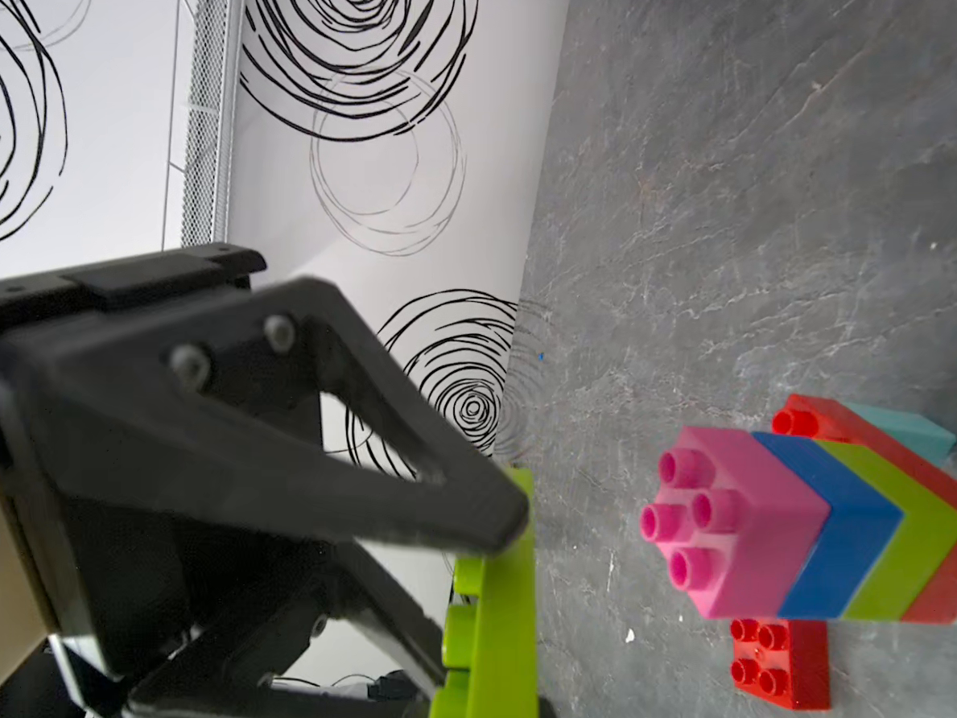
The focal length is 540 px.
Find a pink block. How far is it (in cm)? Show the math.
Pixel: (732, 520)
Edge pixels: (686, 592), (767, 450)
Size in the image = sqrt((767 - 686)^2 + (592 - 450)^2) = 163 px
Actual size ≈ 3.7 cm
Distance from the camera = focal length * actual size / size in the image = 540 * 3.7 / 163 = 12.3 cm
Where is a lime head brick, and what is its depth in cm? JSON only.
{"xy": [930, 526], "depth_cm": 12.5}
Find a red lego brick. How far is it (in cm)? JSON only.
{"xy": [780, 667], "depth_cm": 21.7}
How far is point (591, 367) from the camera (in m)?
0.452
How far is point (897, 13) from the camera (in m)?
0.220
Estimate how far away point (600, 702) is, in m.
0.377
